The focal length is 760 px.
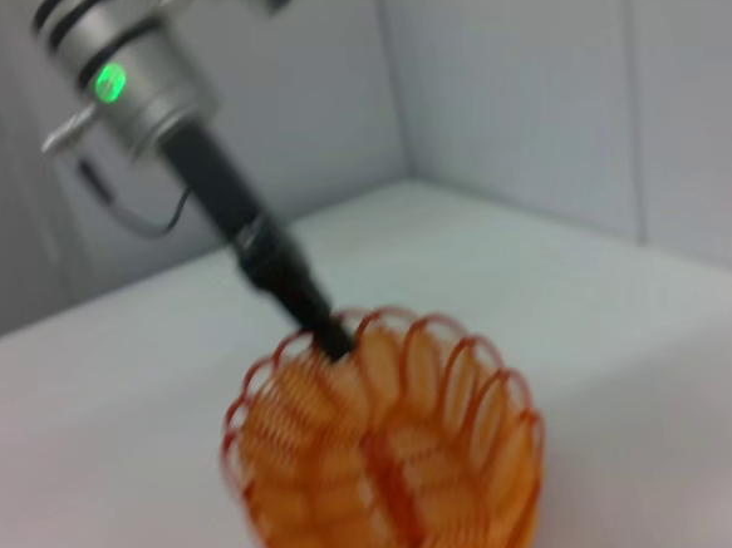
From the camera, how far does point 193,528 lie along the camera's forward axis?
0.43m

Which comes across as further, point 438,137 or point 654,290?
point 438,137

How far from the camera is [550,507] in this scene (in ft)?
1.24

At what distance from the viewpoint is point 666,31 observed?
0.55 m

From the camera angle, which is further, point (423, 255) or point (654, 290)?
point (423, 255)

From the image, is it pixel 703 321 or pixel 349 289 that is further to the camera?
pixel 349 289

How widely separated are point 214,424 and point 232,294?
23.8 centimetres

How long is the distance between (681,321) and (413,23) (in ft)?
1.59

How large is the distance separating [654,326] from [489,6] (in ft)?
1.18

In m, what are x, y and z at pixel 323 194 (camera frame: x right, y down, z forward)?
(-0.053, -0.099, 0.947)

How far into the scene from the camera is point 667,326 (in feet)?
1.68

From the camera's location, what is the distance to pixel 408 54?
881 mm

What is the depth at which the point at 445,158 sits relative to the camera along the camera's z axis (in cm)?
88.5

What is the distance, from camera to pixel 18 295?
107.7cm

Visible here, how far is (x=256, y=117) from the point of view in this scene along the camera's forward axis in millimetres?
885

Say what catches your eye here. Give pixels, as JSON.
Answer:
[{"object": "basket", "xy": [383, 469]}]

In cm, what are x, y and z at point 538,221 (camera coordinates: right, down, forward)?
(16.8, -5.1, 74.2)

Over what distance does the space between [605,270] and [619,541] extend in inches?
12.04
